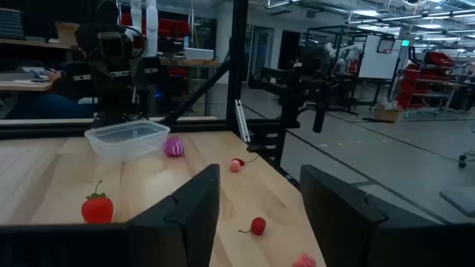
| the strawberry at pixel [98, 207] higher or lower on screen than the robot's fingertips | lower |
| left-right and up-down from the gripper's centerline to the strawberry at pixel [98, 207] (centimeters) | left 21.3, down 15.7 |
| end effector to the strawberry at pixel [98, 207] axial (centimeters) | 18.9 |
